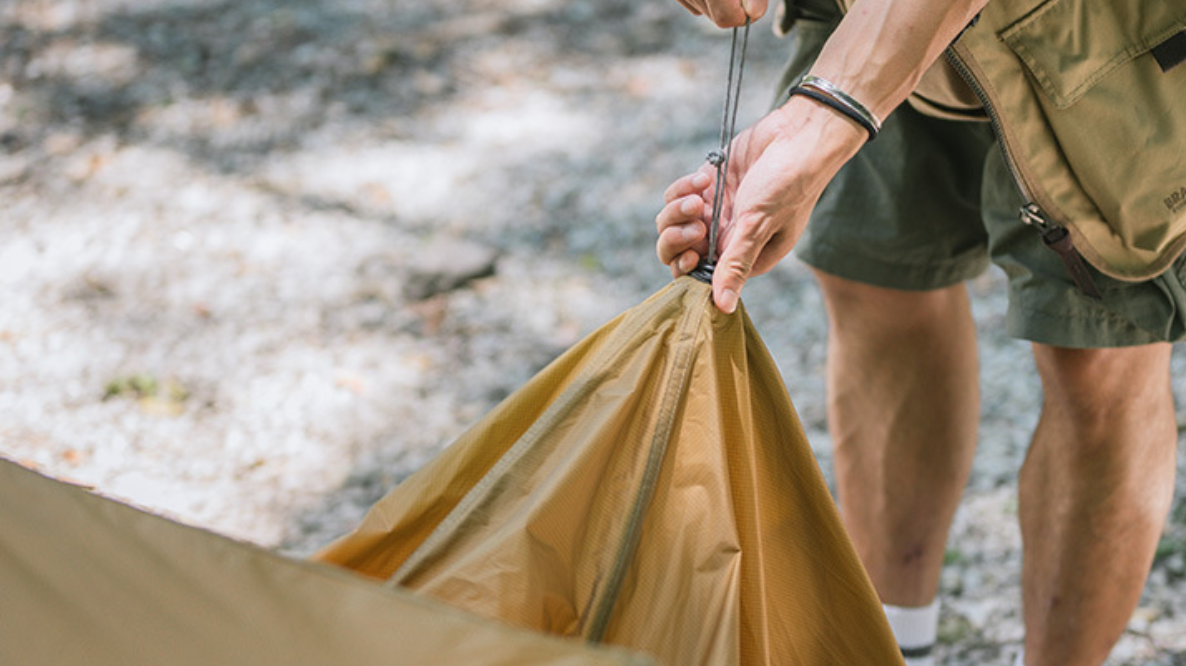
the small stone @ 445,268 depth (from camera)	2.44 m
the silver bangle bracelet @ 838,102 depth (from camera)	1.29 m
the point at 459,83 depth (from camera)	2.87 m
the point at 138,241 depth (from camera)	2.45 m
the point at 703,97 depth (from camera)	2.87 m
the point at 1034,168 depth (from camera)	1.39 m
measured distance the point at 459,83 to the silver bangle bracelet @ 838,102	1.65 m
distance between the small stone @ 445,268 and the point at 1034,168	1.17 m
